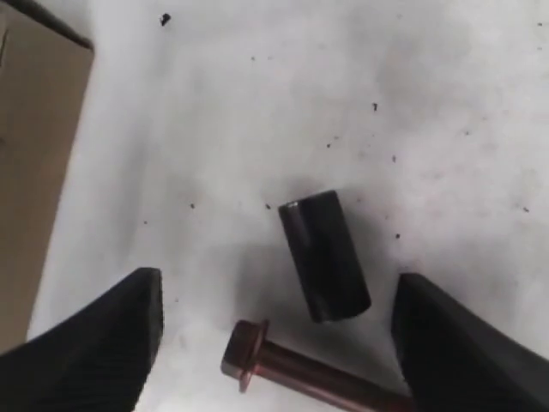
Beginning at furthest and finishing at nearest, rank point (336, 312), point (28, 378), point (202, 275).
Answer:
1. point (202, 275)
2. point (336, 312)
3. point (28, 378)

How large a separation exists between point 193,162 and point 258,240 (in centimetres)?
3.4

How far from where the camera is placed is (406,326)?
0.110 meters

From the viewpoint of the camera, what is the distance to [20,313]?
143 millimetres

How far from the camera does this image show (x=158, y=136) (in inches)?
5.61

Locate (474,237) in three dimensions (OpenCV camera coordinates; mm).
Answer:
(58, 14, 125)

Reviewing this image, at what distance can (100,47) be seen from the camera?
14.6 cm

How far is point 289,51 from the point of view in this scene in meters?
0.135

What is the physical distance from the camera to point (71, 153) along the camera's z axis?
148mm

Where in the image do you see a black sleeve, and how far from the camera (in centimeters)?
[324, 256], 11.8 centimeters

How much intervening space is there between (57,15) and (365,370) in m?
0.157

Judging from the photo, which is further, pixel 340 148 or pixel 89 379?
pixel 340 148

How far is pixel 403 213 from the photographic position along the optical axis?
12.8cm

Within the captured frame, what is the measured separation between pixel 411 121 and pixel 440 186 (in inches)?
0.84

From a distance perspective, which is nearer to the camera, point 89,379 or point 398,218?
point 89,379

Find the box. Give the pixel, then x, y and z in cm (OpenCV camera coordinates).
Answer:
(34, 172), at (-7.4, -0.5, 13.1)

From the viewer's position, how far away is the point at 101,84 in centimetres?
14.6

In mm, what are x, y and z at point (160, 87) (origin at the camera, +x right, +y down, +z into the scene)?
(-38, -34, 142)

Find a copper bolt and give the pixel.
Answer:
[295, 370]

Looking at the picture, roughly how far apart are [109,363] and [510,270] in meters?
0.108
